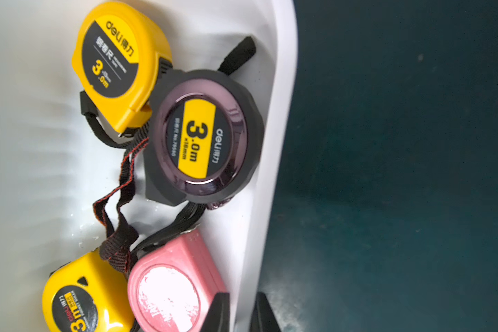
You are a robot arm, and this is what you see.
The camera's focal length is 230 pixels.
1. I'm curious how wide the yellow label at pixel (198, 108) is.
~14 mm
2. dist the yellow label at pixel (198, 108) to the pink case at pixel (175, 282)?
~90 mm
